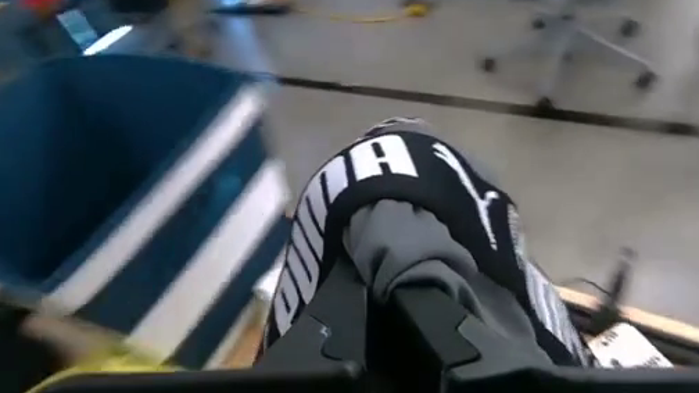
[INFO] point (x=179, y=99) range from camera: 53.0 cm
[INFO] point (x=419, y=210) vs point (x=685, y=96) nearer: point (x=419, y=210)
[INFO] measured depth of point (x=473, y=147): 187.1 cm
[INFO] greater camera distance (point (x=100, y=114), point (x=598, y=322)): point (x=100, y=114)
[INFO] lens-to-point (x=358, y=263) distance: 9.8 cm
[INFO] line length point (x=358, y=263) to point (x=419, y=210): 2.1 cm
